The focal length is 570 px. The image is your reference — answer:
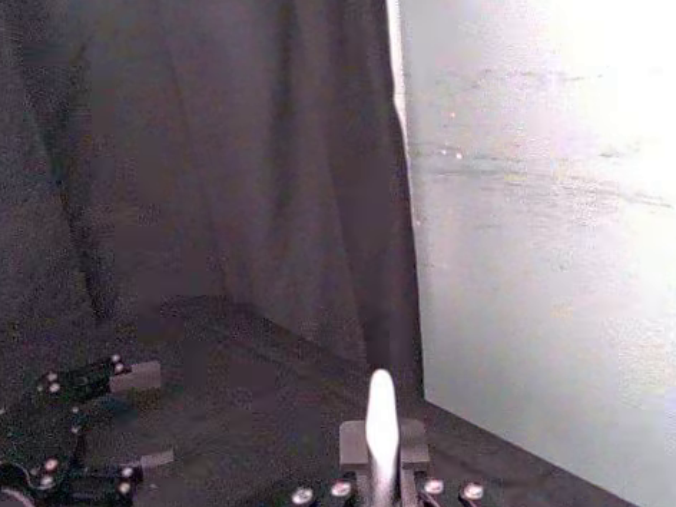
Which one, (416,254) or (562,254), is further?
(416,254)

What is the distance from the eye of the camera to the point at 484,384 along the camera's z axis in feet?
2.953

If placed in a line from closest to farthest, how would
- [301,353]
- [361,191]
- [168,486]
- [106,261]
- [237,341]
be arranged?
[168,486] < [301,353] < [237,341] < [106,261] < [361,191]

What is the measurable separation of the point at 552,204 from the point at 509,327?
0.673 feet

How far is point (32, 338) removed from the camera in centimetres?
77.4

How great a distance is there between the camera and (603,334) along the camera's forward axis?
716 millimetres

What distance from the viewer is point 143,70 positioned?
2.457ft

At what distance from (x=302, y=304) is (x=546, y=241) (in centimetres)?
39.6

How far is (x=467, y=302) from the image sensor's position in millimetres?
881

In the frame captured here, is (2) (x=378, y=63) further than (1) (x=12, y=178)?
Yes

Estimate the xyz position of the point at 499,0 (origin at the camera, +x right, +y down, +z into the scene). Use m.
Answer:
(0.204, -0.320, 0.695)

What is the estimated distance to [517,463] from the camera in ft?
1.467

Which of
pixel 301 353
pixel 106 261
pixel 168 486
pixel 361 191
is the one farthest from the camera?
pixel 361 191

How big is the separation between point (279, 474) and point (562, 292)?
0.458 m

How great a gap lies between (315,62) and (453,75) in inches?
7.96

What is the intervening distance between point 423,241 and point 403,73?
0.267 metres

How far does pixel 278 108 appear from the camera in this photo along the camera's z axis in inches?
32.78

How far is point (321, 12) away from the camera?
0.801 meters

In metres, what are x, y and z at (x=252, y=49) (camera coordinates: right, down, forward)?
(-0.122, -0.293, 0.794)

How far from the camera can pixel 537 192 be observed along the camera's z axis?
73.1 centimetres

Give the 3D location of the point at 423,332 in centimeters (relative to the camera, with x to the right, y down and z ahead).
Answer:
(14.6, 13.5, 97.1)

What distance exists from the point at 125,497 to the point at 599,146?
599 millimetres
